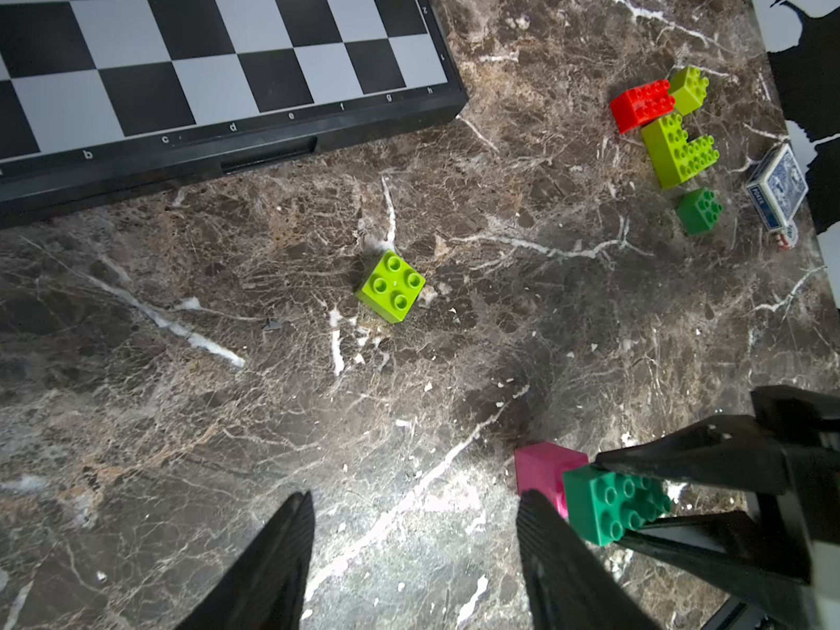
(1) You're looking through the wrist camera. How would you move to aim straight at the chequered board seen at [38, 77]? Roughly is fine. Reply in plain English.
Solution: 164 mm to the left and 102 mm up in the gripper's own frame.
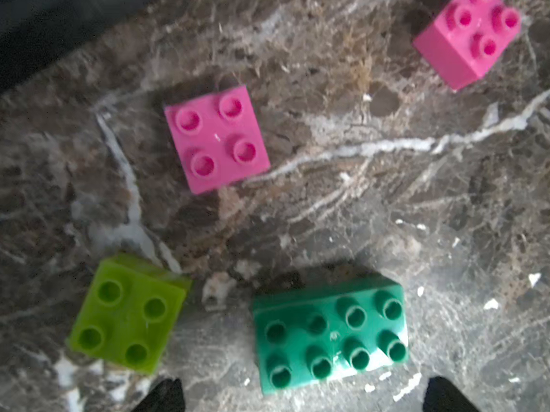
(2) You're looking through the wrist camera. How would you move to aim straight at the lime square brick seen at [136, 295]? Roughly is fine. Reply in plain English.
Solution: 59 mm to the left and 7 mm up in the gripper's own frame.
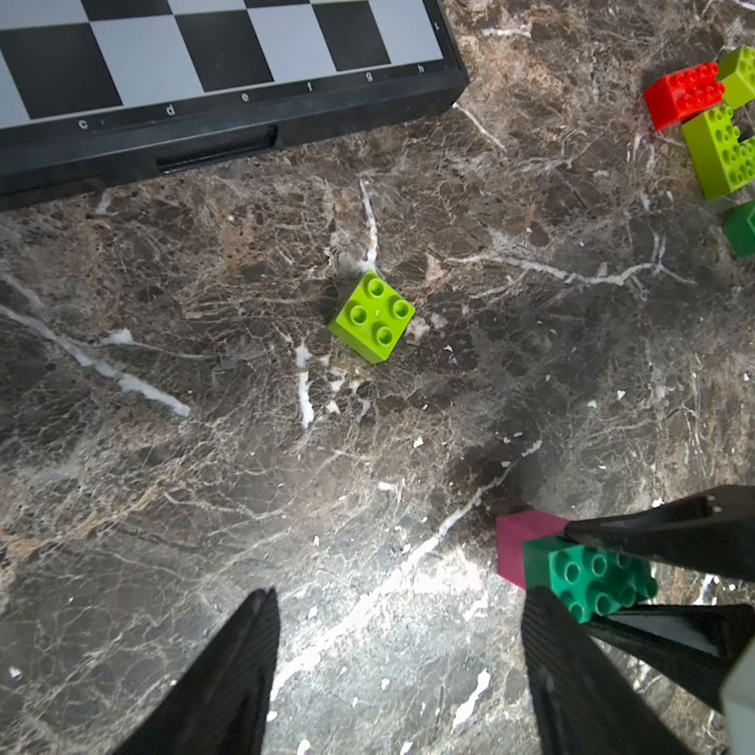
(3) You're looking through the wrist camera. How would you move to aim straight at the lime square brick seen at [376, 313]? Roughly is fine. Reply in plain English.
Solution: 8 mm to the left and 15 mm up in the gripper's own frame.
